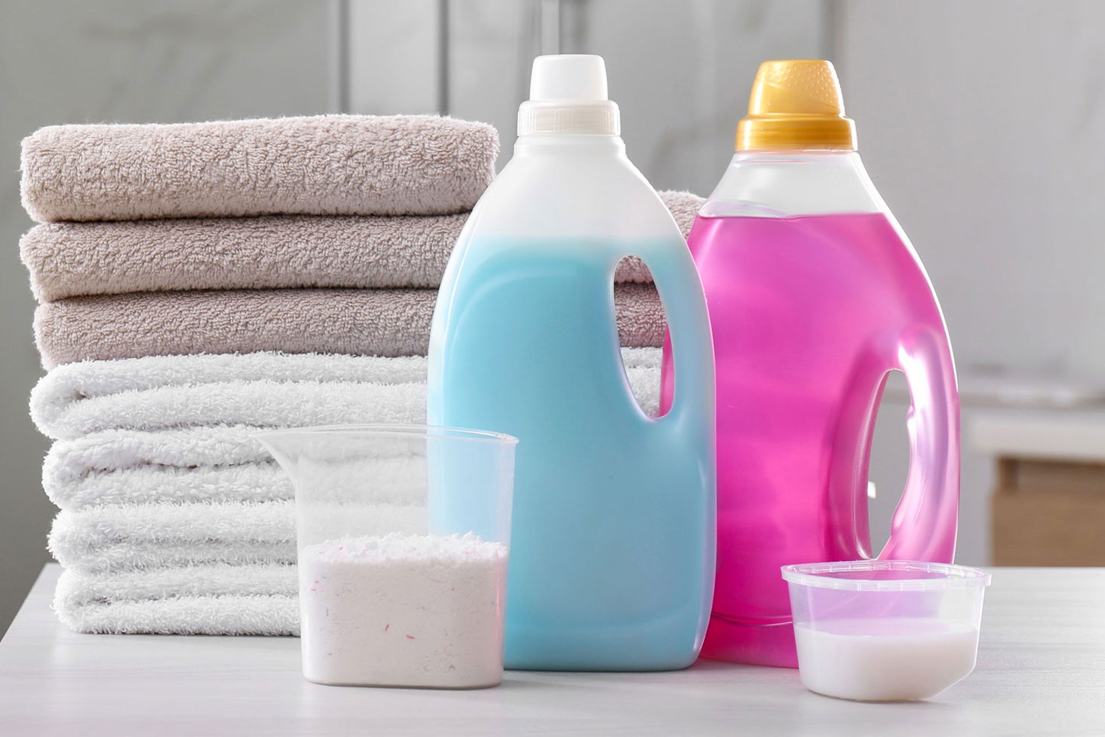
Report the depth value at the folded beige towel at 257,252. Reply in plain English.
I'd say 88.4 centimetres.
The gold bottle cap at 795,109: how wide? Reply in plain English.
It measures about 5.0 centimetres.
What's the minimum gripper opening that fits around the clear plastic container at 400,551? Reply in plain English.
Around 11.4 centimetres across.
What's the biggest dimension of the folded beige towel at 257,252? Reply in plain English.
It comes to about 34.4 centimetres.
